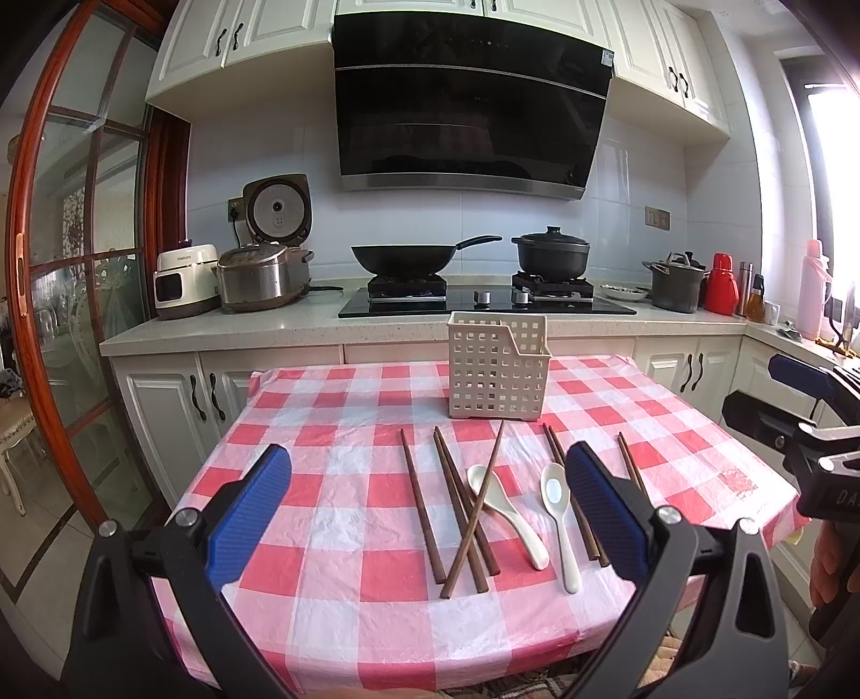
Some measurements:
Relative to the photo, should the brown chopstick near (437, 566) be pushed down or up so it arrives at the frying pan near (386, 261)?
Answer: up
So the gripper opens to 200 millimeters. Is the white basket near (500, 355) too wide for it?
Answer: no
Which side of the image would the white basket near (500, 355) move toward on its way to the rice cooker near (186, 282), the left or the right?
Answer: left
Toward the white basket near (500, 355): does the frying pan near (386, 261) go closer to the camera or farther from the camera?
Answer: closer
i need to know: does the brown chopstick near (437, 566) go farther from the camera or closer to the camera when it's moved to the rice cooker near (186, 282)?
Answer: farther
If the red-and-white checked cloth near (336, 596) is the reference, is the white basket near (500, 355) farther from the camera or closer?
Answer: farther
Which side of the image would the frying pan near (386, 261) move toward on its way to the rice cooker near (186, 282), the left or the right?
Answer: left
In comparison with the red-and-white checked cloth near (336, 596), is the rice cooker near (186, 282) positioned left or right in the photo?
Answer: left
